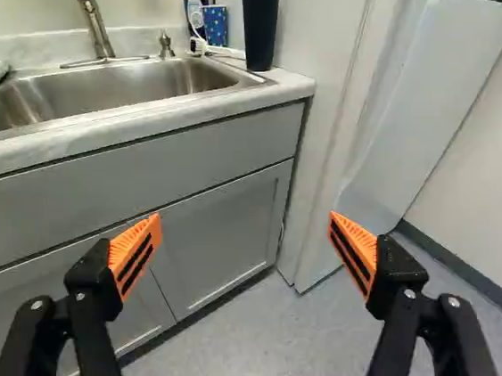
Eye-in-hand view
If the lens is focused on the black cup at (259, 2), should I tell the photographer to turn the focus nearer or farther to sharpen the smaller blue patterned cup at (213, 12)?
farther

A robot ignoring depth compares the image sizes of the smaller blue patterned cup at (213, 12) and the black cup at (259, 2). Would it overestimate or underestimate the true size of the smaller blue patterned cup at (213, 12) relative to the black cup at (259, 2)?
underestimate

